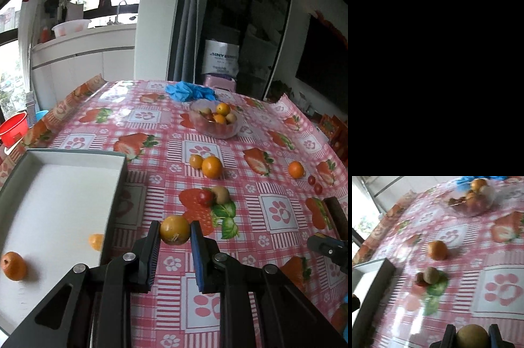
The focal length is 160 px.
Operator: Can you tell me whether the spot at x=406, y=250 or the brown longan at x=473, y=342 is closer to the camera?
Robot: The brown longan at x=473, y=342.
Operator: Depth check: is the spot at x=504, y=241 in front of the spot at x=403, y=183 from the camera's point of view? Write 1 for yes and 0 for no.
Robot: 1
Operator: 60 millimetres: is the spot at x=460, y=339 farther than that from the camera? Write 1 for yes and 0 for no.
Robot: 1
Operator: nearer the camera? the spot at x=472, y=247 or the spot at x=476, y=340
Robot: The spot at x=476, y=340.
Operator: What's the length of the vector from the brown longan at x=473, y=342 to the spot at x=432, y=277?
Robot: Approximately 151 millimetres.
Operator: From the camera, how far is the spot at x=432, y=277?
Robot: Approximately 237 millimetres.
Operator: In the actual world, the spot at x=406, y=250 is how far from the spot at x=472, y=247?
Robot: Approximately 184 millimetres.
